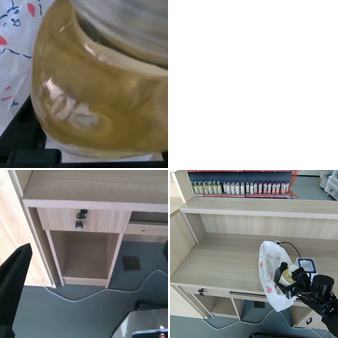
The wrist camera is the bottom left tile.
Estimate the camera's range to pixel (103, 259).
104.3cm
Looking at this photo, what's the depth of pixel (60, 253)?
86.4cm
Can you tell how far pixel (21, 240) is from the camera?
63.2cm
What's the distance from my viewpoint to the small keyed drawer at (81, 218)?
51.5cm
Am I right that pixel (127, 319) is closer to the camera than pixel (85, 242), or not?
yes
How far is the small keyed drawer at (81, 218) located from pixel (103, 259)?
56.1cm
